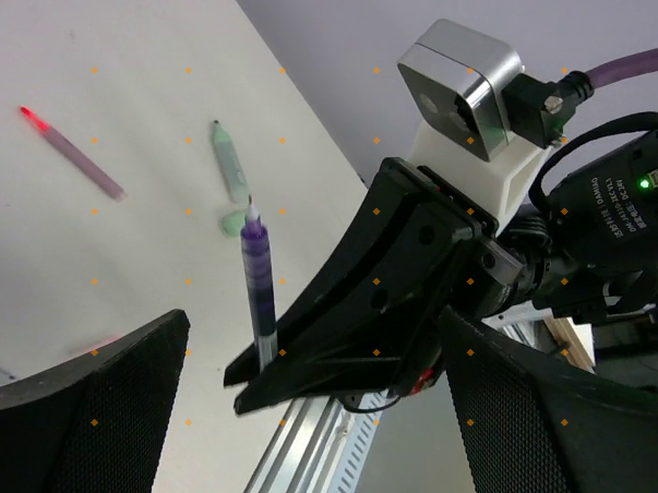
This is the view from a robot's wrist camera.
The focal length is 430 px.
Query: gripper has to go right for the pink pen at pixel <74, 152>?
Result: no
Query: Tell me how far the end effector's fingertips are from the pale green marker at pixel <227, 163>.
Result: 38.3 cm
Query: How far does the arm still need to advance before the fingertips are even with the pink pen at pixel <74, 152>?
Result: 22.9 cm
